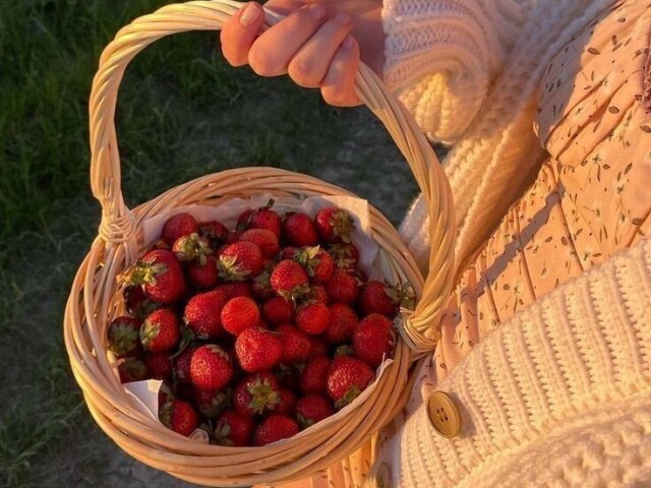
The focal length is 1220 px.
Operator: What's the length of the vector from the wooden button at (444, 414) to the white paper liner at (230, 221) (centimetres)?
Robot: 26.0 cm
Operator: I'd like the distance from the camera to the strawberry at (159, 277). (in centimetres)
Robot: 76.3 cm
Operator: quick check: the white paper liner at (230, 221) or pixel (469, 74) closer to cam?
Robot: pixel (469, 74)
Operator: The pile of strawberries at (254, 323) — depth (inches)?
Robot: 29.7 in
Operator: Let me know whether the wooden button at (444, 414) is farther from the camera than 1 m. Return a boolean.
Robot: false
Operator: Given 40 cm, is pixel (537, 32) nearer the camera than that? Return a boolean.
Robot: false
